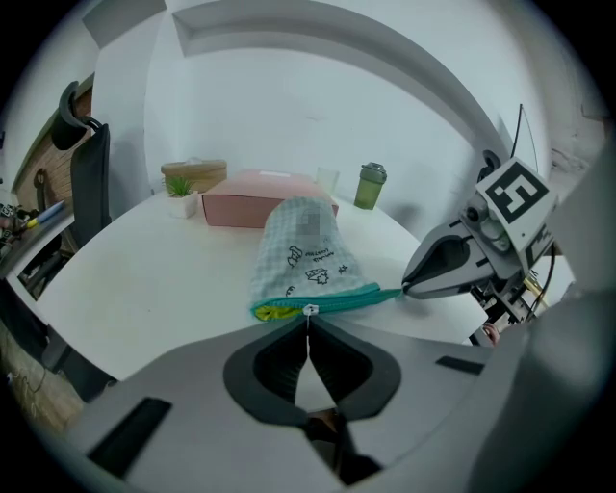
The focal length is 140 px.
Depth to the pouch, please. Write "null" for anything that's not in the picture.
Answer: 168 mm
